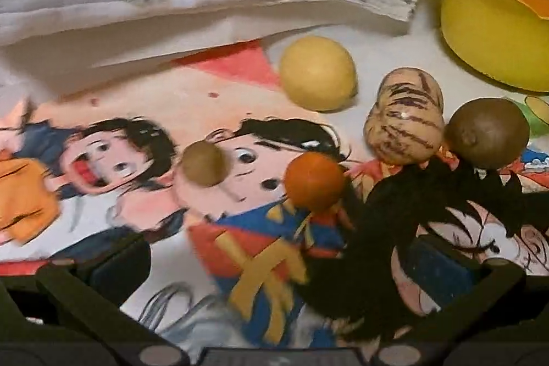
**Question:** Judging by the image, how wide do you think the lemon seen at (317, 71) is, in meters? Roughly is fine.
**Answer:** approximately 0.06 m

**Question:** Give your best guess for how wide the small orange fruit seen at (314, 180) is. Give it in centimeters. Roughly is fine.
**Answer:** approximately 3 cm

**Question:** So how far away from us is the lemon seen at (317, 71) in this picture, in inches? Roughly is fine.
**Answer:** approximately 11 in

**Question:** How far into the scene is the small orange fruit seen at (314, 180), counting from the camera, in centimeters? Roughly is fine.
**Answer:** approximately 22 cm

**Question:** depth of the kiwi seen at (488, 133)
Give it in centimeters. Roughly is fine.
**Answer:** approximately 25 cm

